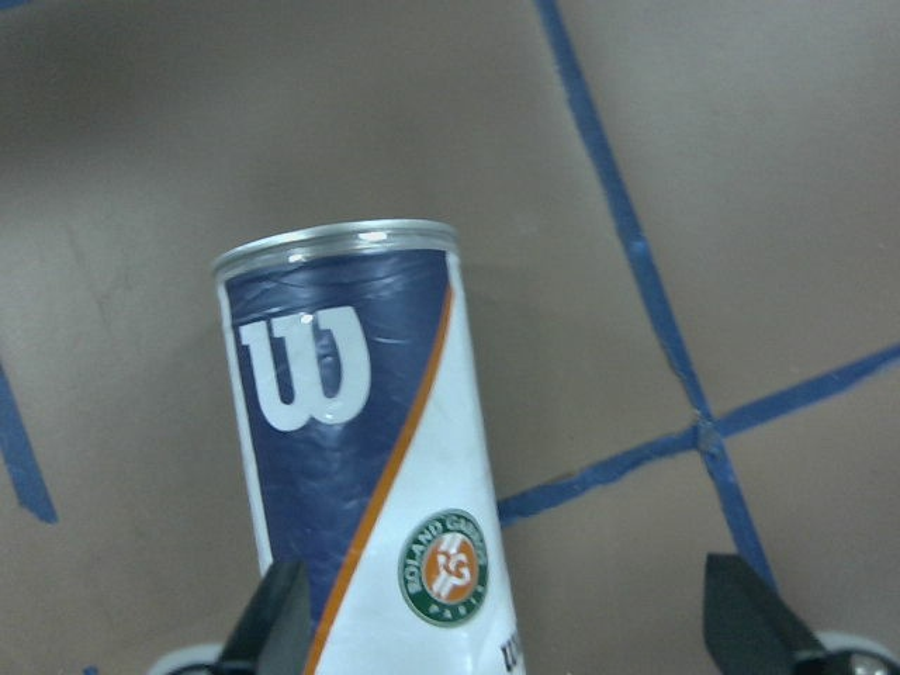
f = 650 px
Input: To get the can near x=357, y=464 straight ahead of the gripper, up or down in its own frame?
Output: up
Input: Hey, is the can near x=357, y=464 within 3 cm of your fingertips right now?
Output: no
